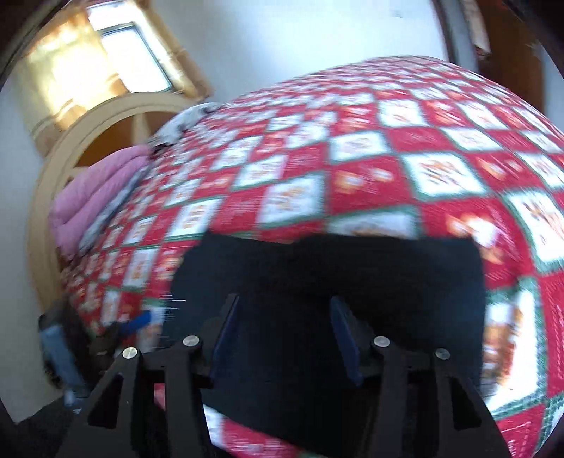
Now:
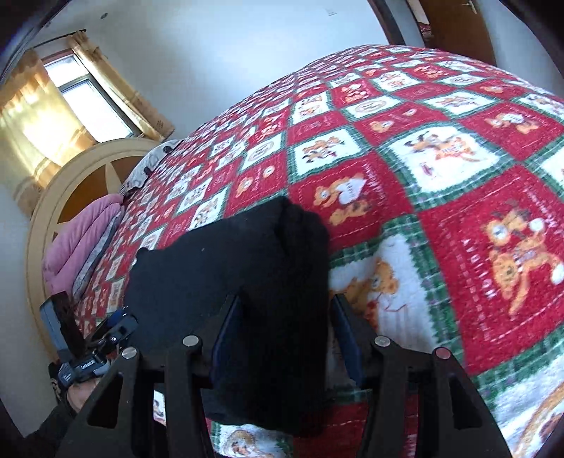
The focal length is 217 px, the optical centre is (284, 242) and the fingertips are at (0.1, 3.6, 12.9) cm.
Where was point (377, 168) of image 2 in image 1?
[506, 220]
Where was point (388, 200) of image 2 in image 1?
[520, 257]
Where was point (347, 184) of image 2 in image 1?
[482, 225]
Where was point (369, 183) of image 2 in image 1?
[502, 233]
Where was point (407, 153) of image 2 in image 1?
[527, 214]
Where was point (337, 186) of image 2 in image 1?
[473, 224]
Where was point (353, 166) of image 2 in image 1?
[483, 206]
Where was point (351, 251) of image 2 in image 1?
[496, 294]
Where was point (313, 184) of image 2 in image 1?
[447, 211]
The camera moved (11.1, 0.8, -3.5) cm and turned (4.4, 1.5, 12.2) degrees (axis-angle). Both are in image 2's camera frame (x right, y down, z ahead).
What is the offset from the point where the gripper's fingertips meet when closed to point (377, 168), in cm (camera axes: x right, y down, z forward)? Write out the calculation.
In image 1: (506, 220)
Lens distortion: too large to triangulate
Estimated depth ≈ 15.4 cm
Right of the camera ≈ 7.4 cm
Down from the camera ≈ -5.9 cm
From the fingertips = (right, down, depth) - fingertips = (7.4, -5.9, 15.4) - (0.1, 3.6, 12.9) = (7.3, -9.5, 2.5) cm
If I closed now, would that point be between the fingertips? no
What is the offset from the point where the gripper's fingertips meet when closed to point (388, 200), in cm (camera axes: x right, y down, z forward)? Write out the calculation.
In image 1: (520, 257)
Lens distortion: too large to triangulate
Estimated depth ≈ 12.9 cm
Right of the camera ≈ 6.9 cm
Down from the camera ≈ -2.8 cm
From the fingertips = (right, down, depth) - fingertips = (6.9, -2.8, 12.9) - (0.1, 3.6, 12.9) = (6.8, -6.4, 0.0) cm
If I closed now, would that point be between the fingertips? no
